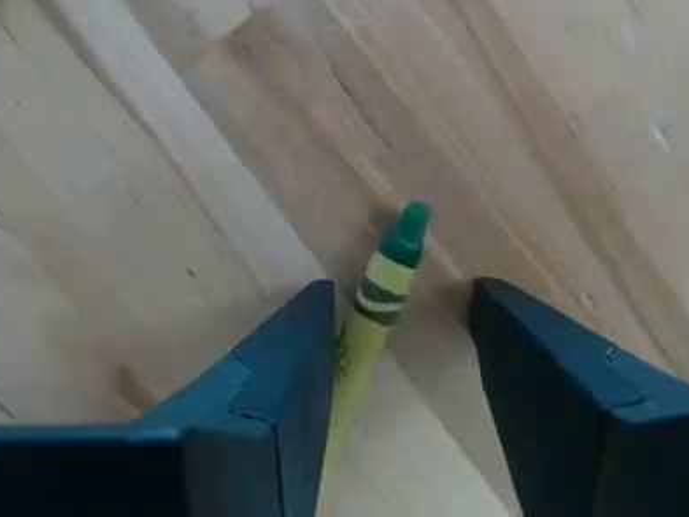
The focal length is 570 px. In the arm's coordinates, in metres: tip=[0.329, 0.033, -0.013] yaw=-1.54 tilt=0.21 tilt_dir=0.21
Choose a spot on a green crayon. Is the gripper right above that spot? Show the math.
Green crayon: pixel (383, 288)
Where the gripper would land: (401, 300)
Gap right in the image ~ -0.004 m
Gap up in the image ~ 0.006 m
Image right, in the arm's axes = (cos(yaw), sin(yaw)) = (cos(-1.54), sin(-1.54)) = (0.031, -1.000)
Image up, in the arm's axes = (-sin(yaw), cos(yaw)) = (1.000, 0.031)
Move = gap right * image right + gap up * image up = -0.004 * (0.031, -1.000) + 0.006 * (1.000, 0.031) = (0.006, 0.004) m
Goal = tip + move = (0.329, 0.033) + (0.006, 0.004) = (0.335, 0.037) m
Distance to move = sqrt(0.006**2 + 0.004**2) = 0.007 m
Lined up (within 0.02 m)? 0.007 < 0.02, so yes
